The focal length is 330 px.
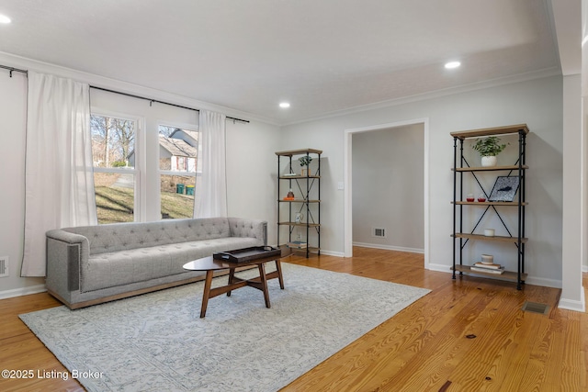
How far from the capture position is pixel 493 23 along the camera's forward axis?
282 centimetres

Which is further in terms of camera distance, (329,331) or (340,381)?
(329,331)

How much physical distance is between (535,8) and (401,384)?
2908 mm

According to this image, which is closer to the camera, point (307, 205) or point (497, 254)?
point (497, 254)

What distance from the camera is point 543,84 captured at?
395 centimetres

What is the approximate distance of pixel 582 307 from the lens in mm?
3127

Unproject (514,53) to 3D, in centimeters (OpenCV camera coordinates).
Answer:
(229, -148, 345)

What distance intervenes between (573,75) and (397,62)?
1.63 m

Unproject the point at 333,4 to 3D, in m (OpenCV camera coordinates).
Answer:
(0.30, -1.45, 2.52)

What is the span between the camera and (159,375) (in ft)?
6.60

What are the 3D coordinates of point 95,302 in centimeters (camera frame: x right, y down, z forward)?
(-194, 104, 325)

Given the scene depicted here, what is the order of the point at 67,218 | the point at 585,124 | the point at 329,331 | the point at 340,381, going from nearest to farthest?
1. the point at 340,381
2. the point at 329,331
3. the point at 67,218
4. the point at 585,124

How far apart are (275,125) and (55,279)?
14.6ft

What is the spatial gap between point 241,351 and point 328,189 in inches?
158

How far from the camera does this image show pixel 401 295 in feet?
11.8

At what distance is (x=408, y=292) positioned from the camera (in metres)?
3.70

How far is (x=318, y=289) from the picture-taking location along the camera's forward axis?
12.4 ft

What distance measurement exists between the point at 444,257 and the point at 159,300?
372cm

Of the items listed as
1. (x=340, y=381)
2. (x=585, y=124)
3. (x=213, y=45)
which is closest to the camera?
(x=340, y=381)

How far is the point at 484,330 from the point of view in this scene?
2.70 m

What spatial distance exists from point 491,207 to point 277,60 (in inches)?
127

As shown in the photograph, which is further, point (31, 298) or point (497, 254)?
point (497, 254)

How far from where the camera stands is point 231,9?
2584 mm
